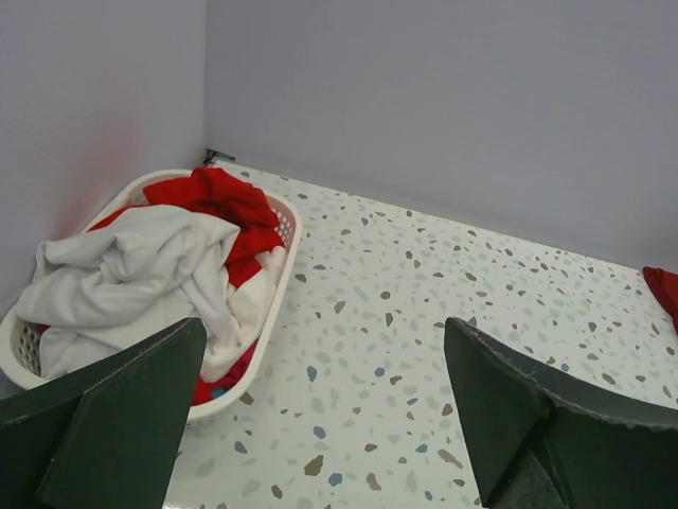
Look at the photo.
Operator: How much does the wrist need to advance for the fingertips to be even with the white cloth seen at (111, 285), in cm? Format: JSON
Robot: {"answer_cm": 14.8}
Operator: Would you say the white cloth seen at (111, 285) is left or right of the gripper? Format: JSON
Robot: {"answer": "left"}
